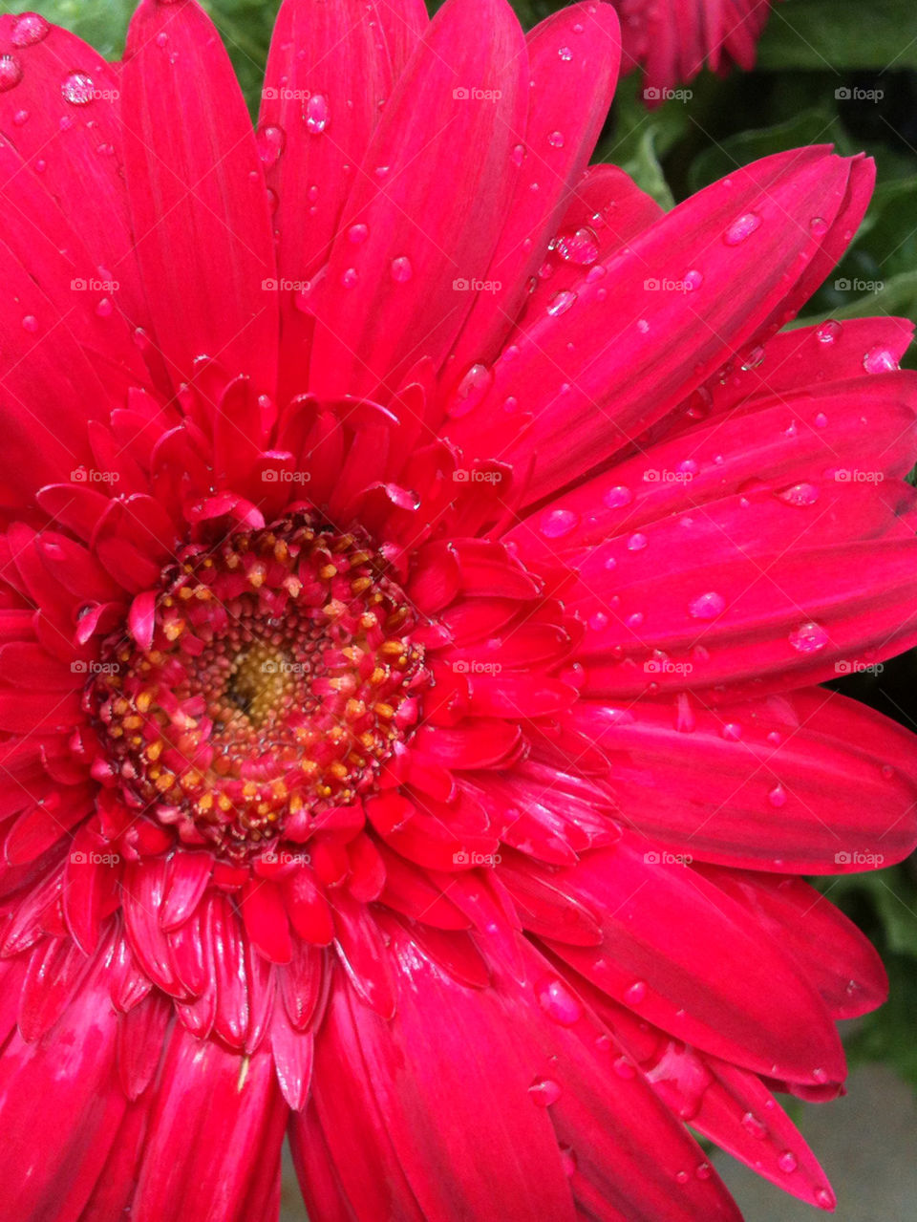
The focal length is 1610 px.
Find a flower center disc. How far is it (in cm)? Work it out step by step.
Location: (260, 688)
Edge pixels: (148, 808), (380, 559)
Span in the image = √((380 - 148)² + (808 - 559)²) = 340 px
Physical span ≈ 2.4 cm
Depth = focal length · physical span / span in the image = 1610 · 2.4 / 340 = 11.4 cm
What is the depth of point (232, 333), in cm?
9.8
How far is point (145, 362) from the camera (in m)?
0.10
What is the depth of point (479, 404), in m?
0.10
